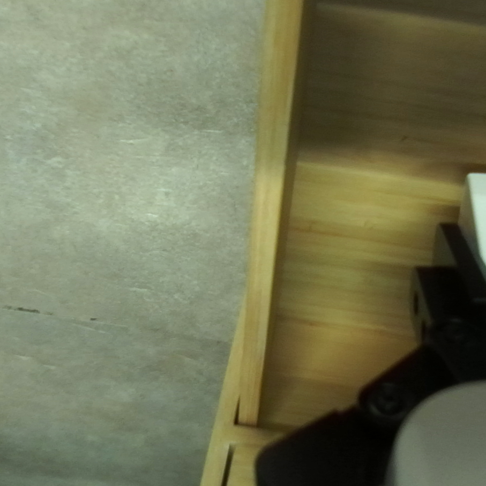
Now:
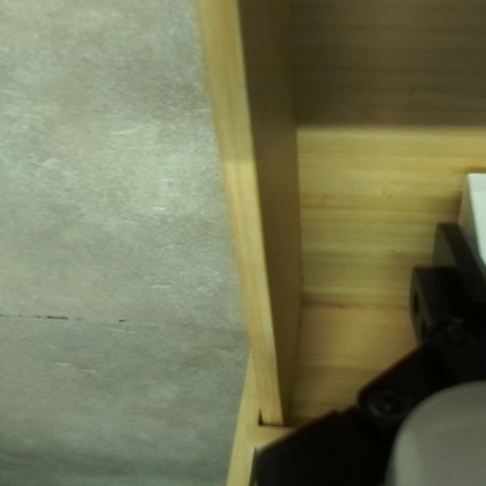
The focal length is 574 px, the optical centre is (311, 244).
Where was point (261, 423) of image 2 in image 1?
[236, 422]
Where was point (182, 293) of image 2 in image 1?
[158, 298]
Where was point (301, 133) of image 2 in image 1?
[300, 163]
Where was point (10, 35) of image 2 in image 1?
[43, 40]
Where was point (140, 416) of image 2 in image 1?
[91, 417]
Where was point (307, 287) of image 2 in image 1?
[282, 303]
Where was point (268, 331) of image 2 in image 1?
[260, 336]
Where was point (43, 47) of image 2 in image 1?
[71, 55]
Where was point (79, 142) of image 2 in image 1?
[87, 145]
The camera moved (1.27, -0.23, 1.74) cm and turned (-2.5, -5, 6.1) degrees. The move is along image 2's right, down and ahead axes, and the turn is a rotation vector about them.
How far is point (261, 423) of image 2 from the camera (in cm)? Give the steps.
Same point in image 1: (236, 422)
Lens distortion: small
With the camera's turn undone = (236, 422) rotated by (2.5, 5, -6.1) degrees = (305, 398)
Parallax in x = 305 - 261 = 44 px
Pixels from centre = 305 - 311 = -6 px
Depth = (focal length · move right - pixels from centre · move ahead) / parallax = (574 · 1.27 - (-6) · 1.74) / 44 = (728.98 - (-10.44)) / 44 = 739.42 / 44 = 16.8 cm
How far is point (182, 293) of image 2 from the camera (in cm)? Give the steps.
Same point in image 1: (158, 298)
Lens distortion: small
With the camera's turn undone = (158, 298) rotated by (2.5, 5, -6.1) degrees = (216, 285)
Parallax in x = 216 - 182 = 34 px
Pixels from centre = 216 - 311 = -95 px
Depth = (focal length · move right - pixels from centre · move ahead) / parallax = (574 · 1.27 - (-95) · 1.74) / 34 = (728.98 - (-165.3)) / 34 = 894.28 / 34 = 26.3 cm
